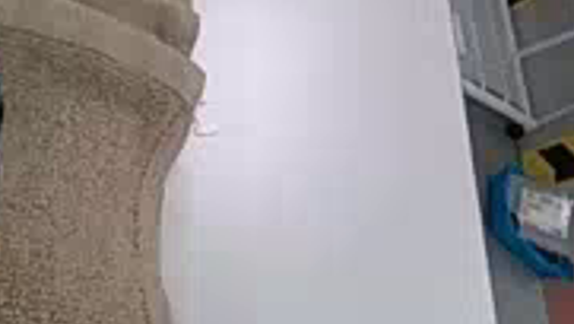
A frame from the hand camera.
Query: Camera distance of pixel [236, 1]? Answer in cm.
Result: 31.4cm or so.
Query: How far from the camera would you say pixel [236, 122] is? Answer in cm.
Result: Its depth is about 29.0cm.
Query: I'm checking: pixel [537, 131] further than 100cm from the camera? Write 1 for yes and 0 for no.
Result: 1
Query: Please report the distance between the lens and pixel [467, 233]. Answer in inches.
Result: Estimated at 14.9in.
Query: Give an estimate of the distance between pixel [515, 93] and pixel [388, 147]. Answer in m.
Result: Straight line: 1.993m.
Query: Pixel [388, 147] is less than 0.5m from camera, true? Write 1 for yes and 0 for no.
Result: 1
